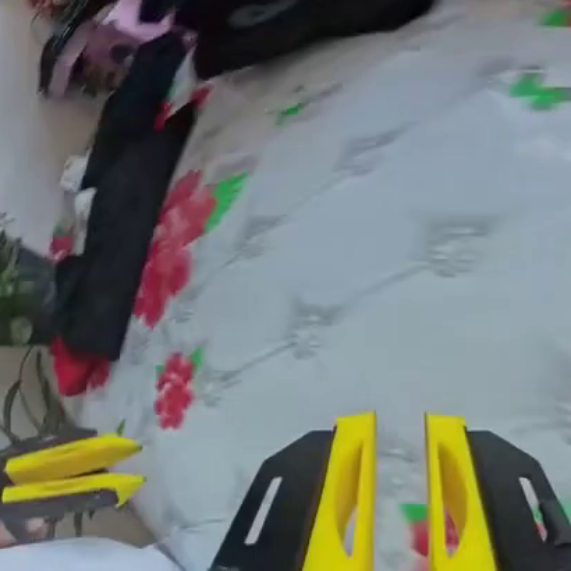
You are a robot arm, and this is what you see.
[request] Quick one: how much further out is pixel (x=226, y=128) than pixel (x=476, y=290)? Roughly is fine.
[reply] 0.30 m
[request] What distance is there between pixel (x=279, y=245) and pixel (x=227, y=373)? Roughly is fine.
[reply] 0.12 m
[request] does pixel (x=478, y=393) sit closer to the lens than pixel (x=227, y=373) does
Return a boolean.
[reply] true
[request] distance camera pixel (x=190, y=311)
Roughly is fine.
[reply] 0.42 m
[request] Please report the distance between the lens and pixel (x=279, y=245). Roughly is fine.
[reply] 0.34 m
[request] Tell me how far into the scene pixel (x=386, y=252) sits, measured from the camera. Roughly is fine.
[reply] 0.26 m
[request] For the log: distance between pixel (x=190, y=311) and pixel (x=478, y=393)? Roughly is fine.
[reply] 0.31 m
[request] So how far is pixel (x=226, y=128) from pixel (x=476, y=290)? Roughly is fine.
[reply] 0.40 m
